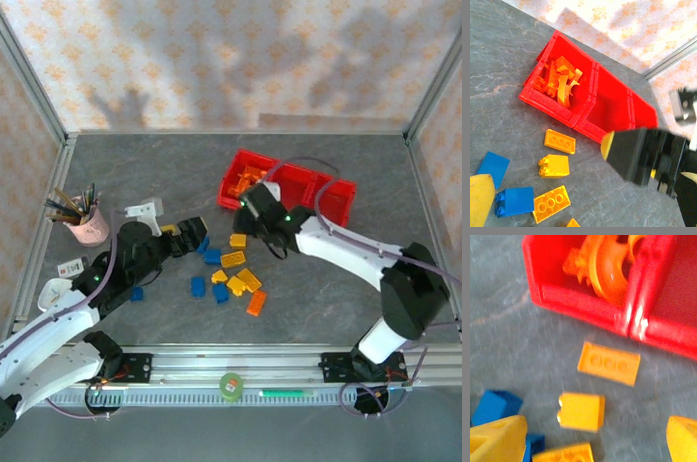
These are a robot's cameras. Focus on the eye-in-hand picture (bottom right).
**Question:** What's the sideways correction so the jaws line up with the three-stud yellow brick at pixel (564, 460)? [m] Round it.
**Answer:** 0.03 m left to line up with the three-stud yellow brick at pixel (564, 460).

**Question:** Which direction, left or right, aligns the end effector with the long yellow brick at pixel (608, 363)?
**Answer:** Right, that's it.

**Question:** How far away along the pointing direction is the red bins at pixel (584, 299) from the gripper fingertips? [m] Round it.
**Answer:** Estimated 0.13 m.

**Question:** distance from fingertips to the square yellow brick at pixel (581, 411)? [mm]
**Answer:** Approximately 99 mm.

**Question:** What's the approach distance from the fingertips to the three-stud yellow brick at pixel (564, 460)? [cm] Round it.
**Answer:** 6 cm along the approach axis.

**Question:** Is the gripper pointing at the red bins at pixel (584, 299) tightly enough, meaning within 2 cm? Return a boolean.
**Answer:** False

